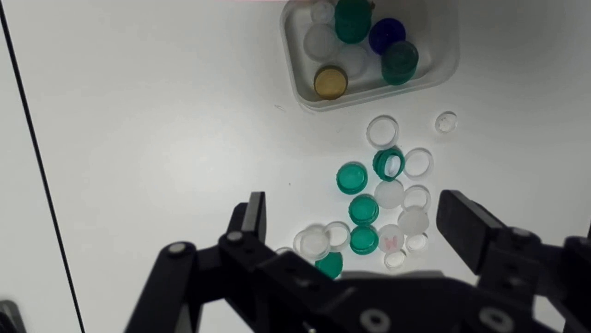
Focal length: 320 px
depth reading for the point at (473, 141) (metres) ... 0.418
Euclidean the point at (393, 293)–the point at (297, 183) (metres) ... 0.328
the point at (393, 293) depth from viewpoint (metres) ... 0.083
the point at (288, 132) distance from lens (metres) ... 0.391
the point at (297, 183) camera depth (metres) ... 0.410
nearer to lens (the point at (362, 315) / the point at (137, 272)) ... point at (362, 315)
depth of the point at (195, 183) (metres) ... 0.397
